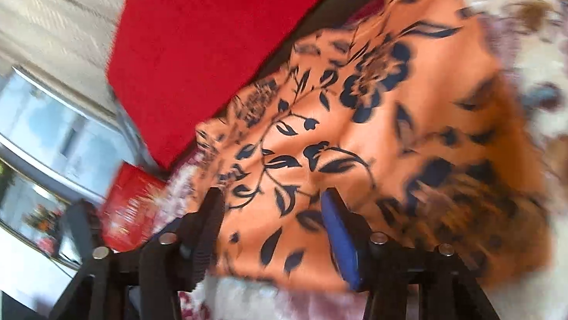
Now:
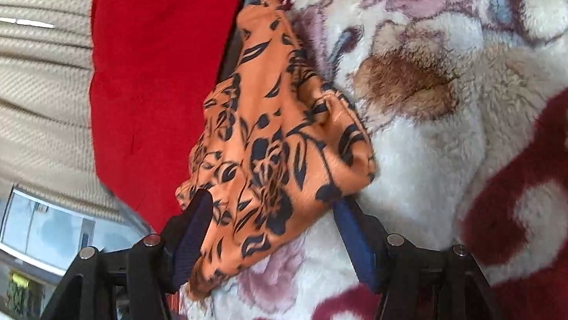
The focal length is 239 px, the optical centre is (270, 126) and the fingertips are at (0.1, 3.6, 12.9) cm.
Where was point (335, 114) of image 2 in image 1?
[532, 172]
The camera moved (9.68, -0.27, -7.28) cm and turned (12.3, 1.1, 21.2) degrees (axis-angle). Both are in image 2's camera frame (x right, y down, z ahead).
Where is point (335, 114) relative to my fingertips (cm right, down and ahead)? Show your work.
Same point in image 1: (532, 172)
Lens distortion: too large to triangulate
Depth ≈ 13.2 cm
Right of the camera = (x − centre x) × depth / focal length = (335 − 270) × 13.2 / 239 = 3.6 cm
Down from the camera = (y − centre y) × depth / focal length = (114 − 126) × 13.2 / 239 = -0.7 cm
From the fingertips = (right, down, depth) − fingertips = (3.6, -0.7, 13.2) − (0.1, 3.6, 12.9) = (3.5, -4.3, 0.3) cm
Would closing now pinch that exact spot? no
